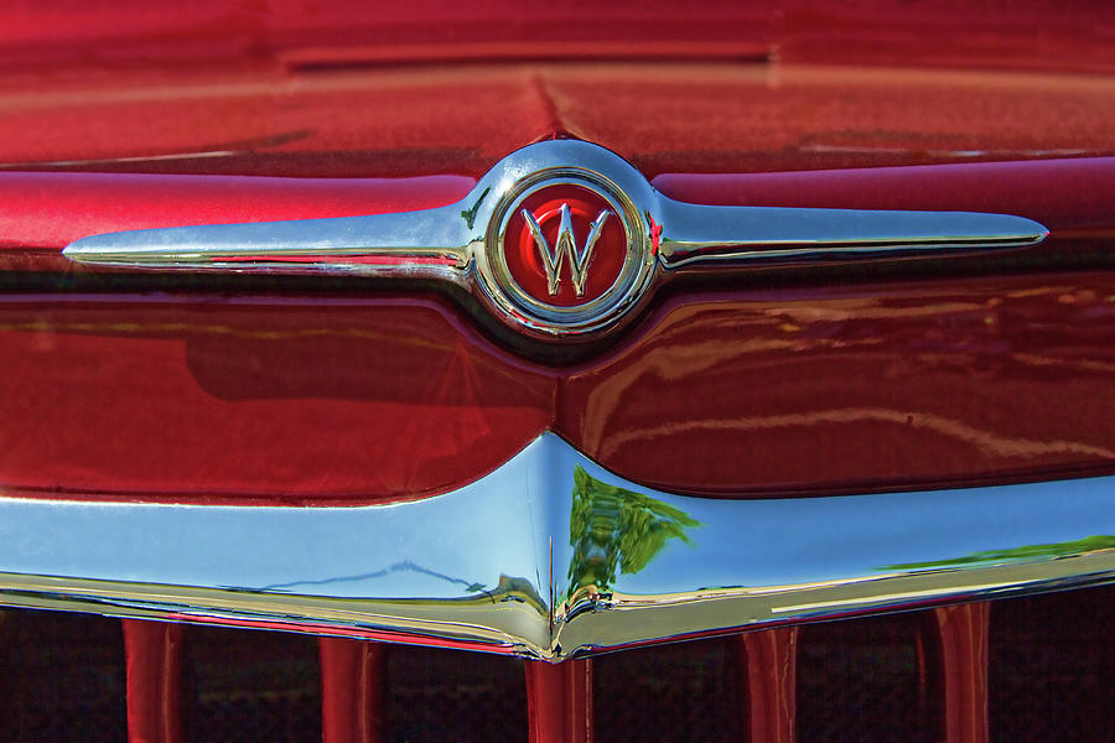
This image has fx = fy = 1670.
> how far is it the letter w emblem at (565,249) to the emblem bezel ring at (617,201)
Approx. 0.032 metres
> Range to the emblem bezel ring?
Approx. 0.658 metres
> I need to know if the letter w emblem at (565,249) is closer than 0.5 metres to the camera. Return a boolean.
False
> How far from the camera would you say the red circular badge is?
Approx. 0.643 metres
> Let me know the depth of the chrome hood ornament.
Approx. 0.643 metres
